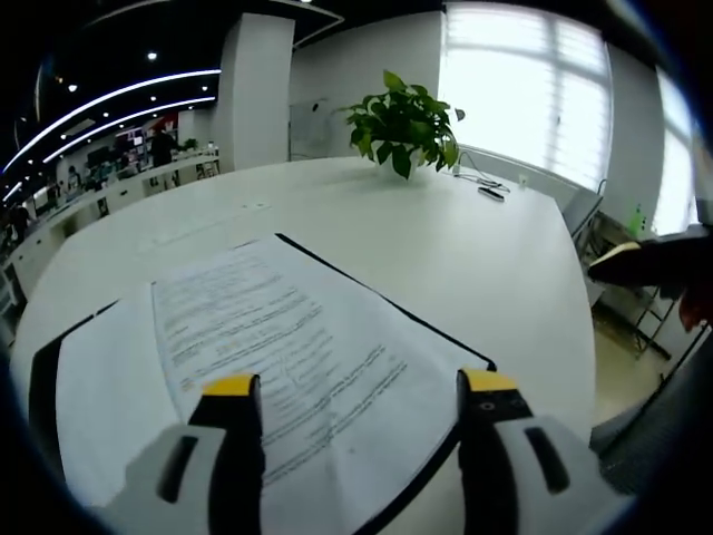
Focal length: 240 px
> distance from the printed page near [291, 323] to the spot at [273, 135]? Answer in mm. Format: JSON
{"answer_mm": 2859}
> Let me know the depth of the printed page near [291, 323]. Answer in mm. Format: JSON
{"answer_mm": 173}
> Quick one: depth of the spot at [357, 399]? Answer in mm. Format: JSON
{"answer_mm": 122}
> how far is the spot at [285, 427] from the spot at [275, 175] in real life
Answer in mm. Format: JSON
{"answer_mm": 783}
